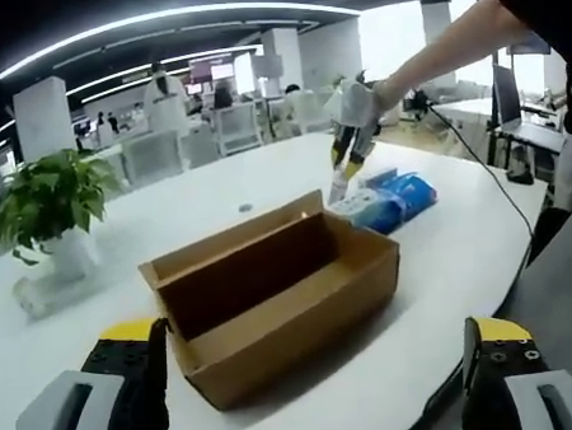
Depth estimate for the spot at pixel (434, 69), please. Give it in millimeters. approximately 335 mm
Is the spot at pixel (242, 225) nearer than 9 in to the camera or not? no
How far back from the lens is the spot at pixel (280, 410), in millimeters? approximately 238 mm
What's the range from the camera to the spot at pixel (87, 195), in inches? approximately 19.6 in
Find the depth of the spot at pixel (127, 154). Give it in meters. approximately 1.682 m
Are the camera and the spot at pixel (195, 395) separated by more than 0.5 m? no
